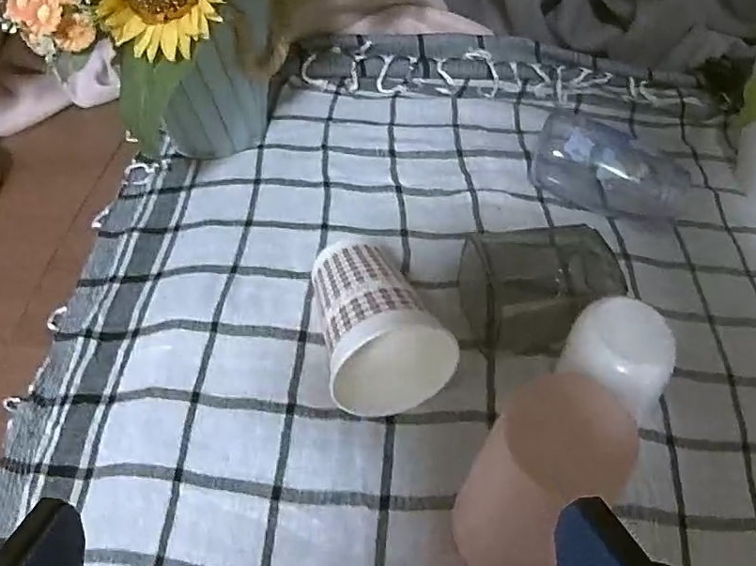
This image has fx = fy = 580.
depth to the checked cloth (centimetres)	30
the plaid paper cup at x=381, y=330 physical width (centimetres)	6
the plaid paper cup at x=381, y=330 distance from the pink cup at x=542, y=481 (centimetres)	12
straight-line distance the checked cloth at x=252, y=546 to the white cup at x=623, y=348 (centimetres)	22
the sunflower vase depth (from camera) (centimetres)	45
